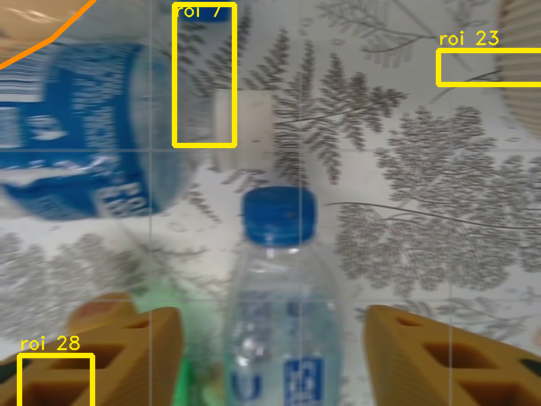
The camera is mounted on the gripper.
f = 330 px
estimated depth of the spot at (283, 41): 14.9 cm.
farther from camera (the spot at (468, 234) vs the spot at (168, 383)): The spot at (468, 234).
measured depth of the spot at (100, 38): 11.2 cm.
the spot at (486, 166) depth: 17.1 cm.
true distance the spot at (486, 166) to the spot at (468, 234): 3.8 cm.
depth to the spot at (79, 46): 10.5 cm.
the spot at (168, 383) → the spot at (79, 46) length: 10.4 cm.
